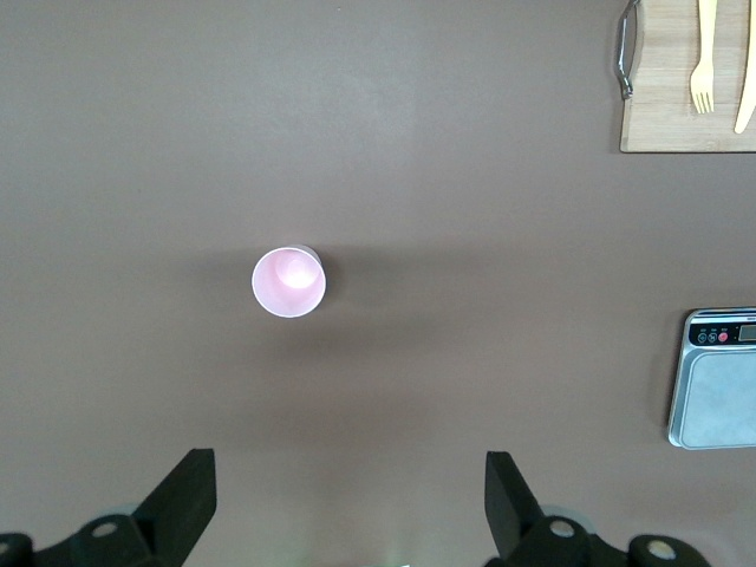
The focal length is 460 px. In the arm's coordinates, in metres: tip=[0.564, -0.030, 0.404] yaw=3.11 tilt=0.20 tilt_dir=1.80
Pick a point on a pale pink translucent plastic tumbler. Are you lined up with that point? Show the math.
Pale pink translucent plastic tumbler: at (287, 277)
Going straight down, the gripper lands at: (354, 245)
Error right in the picture: about -0.082 m
Error up in the picture: about -0.035 m
Picture right, in the arm's axes = (cos(yaw), sin(yaw)) = (cos(3.11), sin(3.11)) = (-1.000, 0.032)
Picture up, in the arm's axes = (-sin(yaw), cos(yaw)) = (-0.032, -1.000)
Move = error right * picture right + error up * picture up = -0.082 * (-1.000, 0.032) + (-0.035) * (-0.032, -1.000) = (0.083, 0.032) m
New position = tip + move = (0.564, -0.030) + (0.083, 0.032) = (0.647, 0.002) m
Distance to move = sqrt(0.083^2 + 0.032^2) = 0.089 m
Lined up (within 0.02 m)? 0.089 >= 0.02, so no
